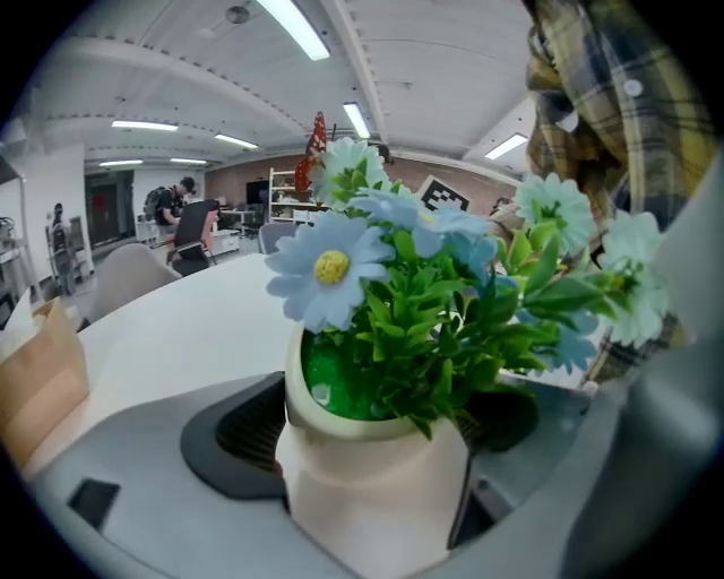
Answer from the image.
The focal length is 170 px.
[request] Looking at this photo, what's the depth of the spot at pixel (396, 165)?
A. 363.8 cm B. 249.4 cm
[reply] A.
